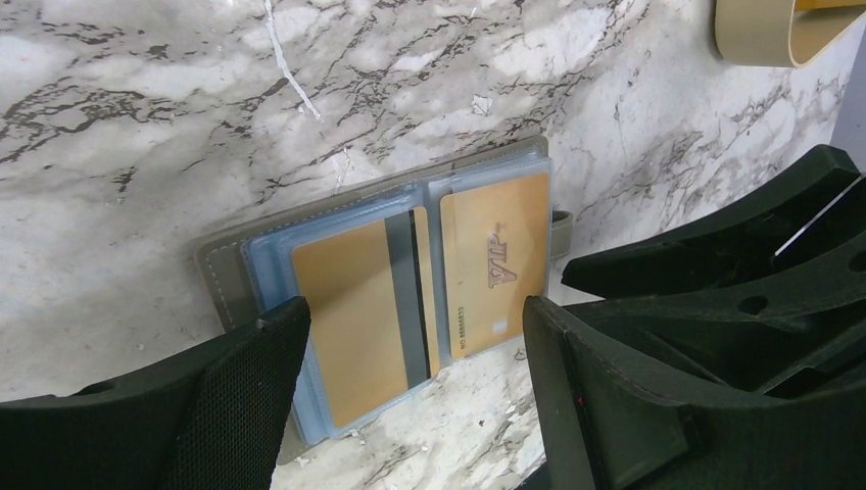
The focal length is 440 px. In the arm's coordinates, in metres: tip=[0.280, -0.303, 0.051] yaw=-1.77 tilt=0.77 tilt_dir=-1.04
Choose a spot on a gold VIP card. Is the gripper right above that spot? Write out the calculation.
Gold VIP card: pixel (494, 214)
Going straight down, the gripper lands at: (378, 279)
Offset right in the image ≈ 0.057 m
Offset up in the image ≈ 0.015 m
Image right, in the arm's axes = (cos(yaw), sin(yaw)) = (cos(-1.77), sin(-1.77)) = (-0.198, -0.980)
Image up, in the arm's axes = (-sin(yaw), cos(yaw)) = (0.980, -0.198)
Move = offset right × image right + offset up × image up = 0.057 × (-0.198, -0.980) + 0.015 × (0.980, -0.198) = (0.003, -0.059) m
New position = tip + move = (0.280, -0.303) + (0.003, -0.059) = (0.283, -0.362) m
Distance to move = √(0.003² + (-0.059)²) = 0.059 m
Lined up (within 0.02 m)? 0.059 ≥ 0.02, so no
